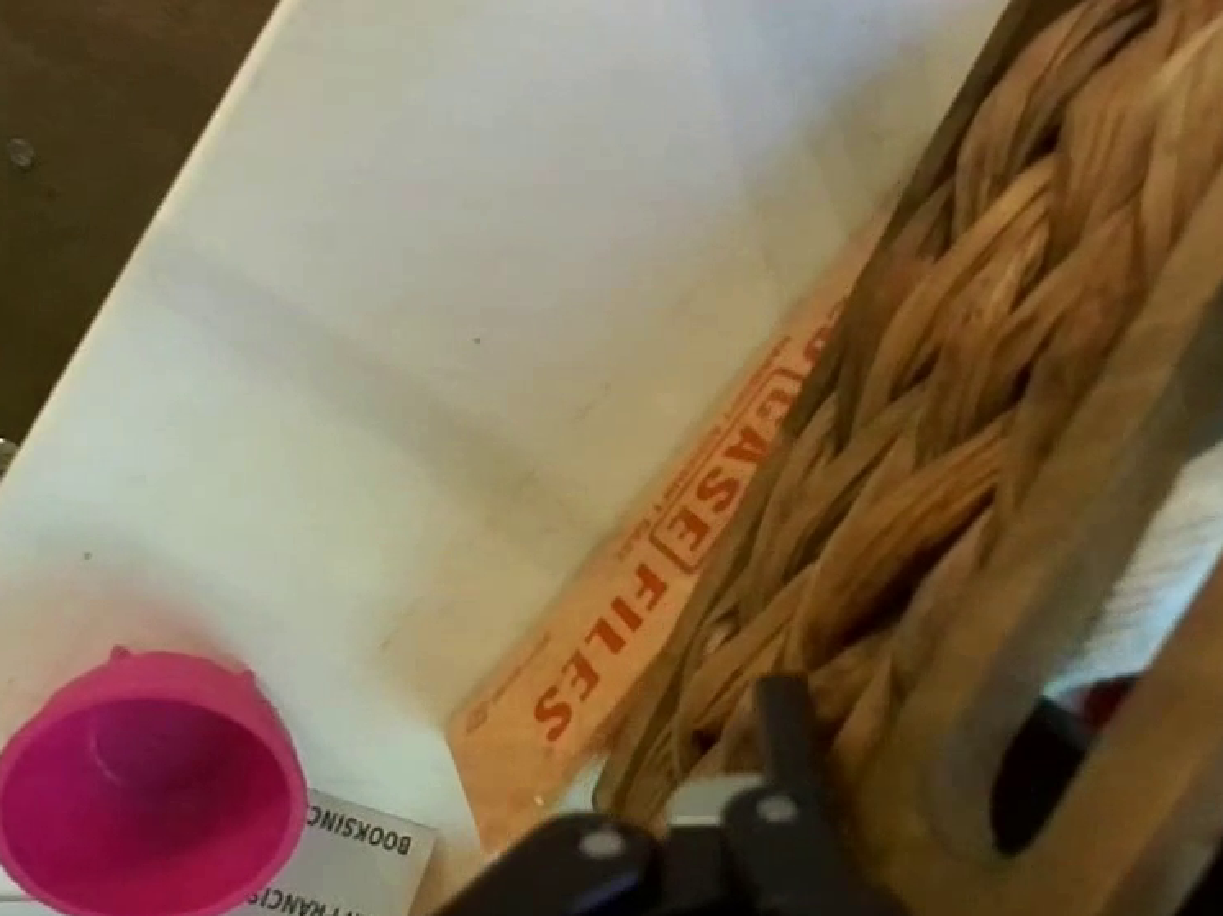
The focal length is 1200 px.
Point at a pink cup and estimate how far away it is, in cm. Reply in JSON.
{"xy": [150, 797], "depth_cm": 27.2}
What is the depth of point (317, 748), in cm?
28.4
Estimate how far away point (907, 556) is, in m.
0.167
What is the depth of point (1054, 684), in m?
0.148
